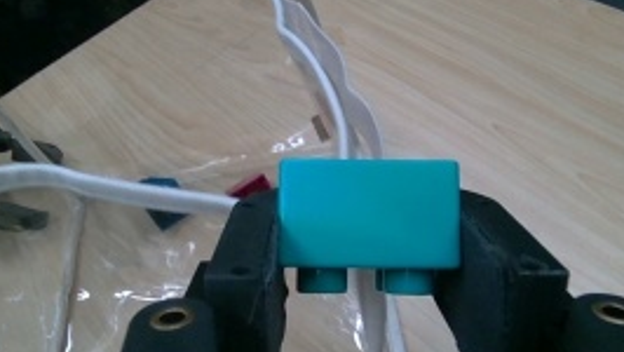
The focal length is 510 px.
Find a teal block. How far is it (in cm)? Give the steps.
Location: (369, 210)
Edge pixels: (280, 214), (458, 214)
Size in the image = 458 - 280 = 178 px
Physical size ≈ 3.2 cm
Depth = focal length × physical size / size in the image = 510 × 3.2 / 178 = 9.2 cm
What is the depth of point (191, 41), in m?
0.545
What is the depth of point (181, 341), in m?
0.064
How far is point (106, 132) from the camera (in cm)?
48.7
